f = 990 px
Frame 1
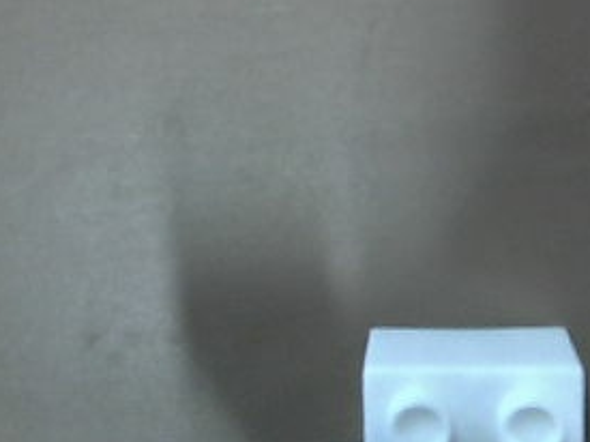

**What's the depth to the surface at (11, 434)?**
17.9 cm, roughly.

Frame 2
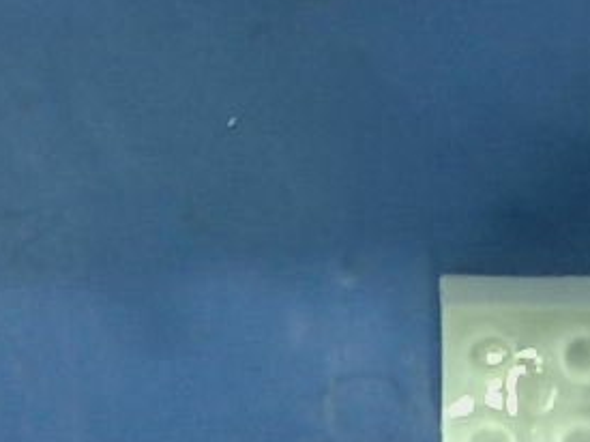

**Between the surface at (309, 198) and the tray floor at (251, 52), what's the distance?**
Close to 2.9 cm.

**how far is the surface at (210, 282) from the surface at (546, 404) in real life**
Just about 6.7 cm.

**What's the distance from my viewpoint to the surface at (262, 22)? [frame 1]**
Maybe 15.9 cm.

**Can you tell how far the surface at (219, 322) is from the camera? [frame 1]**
That's 17.0 cm.

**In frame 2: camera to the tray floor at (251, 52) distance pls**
Approximately 18.4 cm.

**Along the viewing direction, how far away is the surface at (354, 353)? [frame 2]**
About 19.5 cm.

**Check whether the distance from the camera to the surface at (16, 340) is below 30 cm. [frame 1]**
Yes

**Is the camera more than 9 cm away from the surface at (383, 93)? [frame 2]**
Yes

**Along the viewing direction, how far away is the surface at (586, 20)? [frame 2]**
Roughly 17.4 cm.

